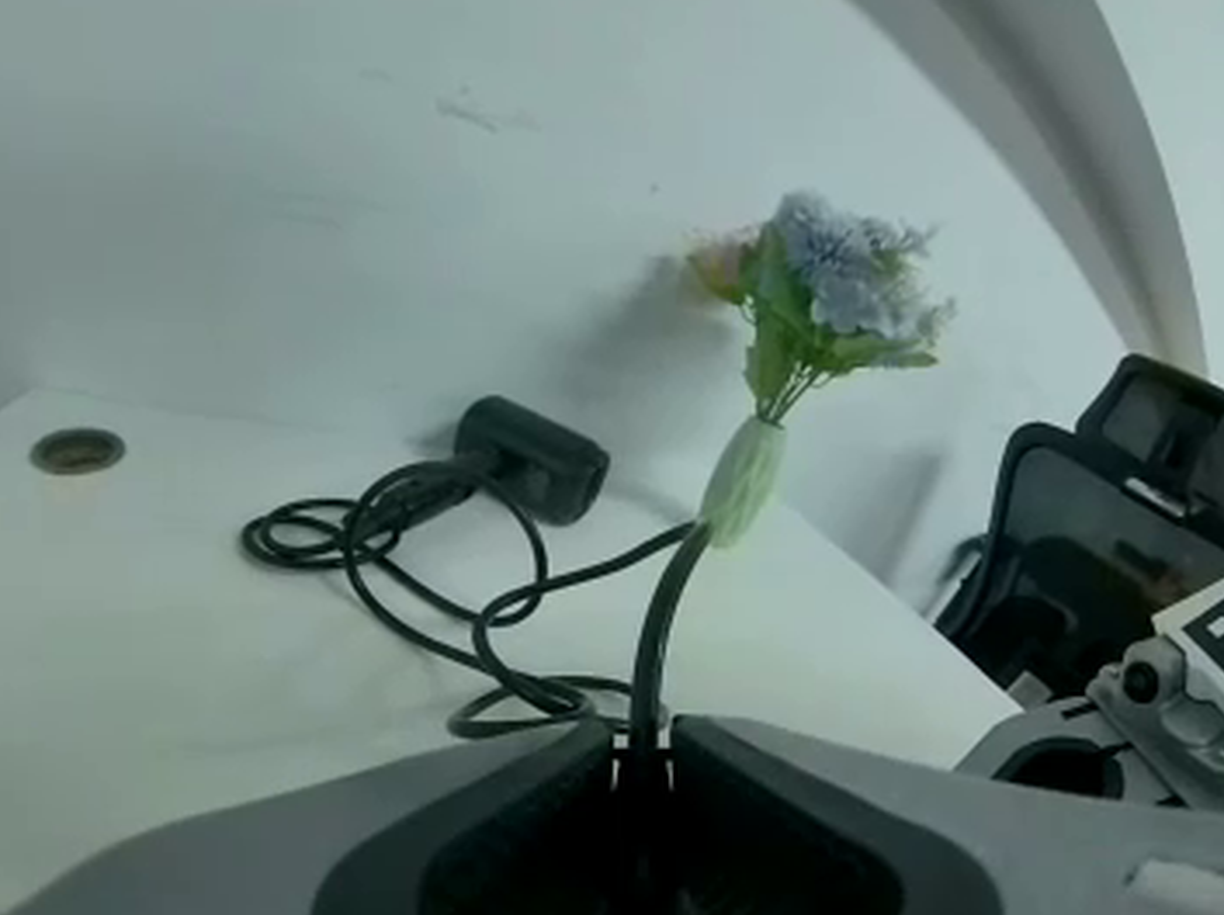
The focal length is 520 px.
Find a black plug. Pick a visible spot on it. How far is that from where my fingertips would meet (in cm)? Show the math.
Where the fingertips would meet: at (685, 689), depth ≈ 11.0 cm
Black plug: at (535, 459), depth ≈ 40.8 cm
Ahead = object depth - fingertip depth = 40.8 - 11.0 = 29.8 cm
Right of the fingertips ≈ -9.8 cm
Down from the fingertips ≈ -4.5 cm
Straight-line distance = sqrt(ahead^2 + right^2 + down^2) = sqrt(29.8^2 + (-9.8)^2 + (-4.5)^2) = 31.7 cm
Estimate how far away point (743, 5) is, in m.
0.421
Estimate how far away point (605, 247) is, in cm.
47.2
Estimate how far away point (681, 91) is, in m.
0.438
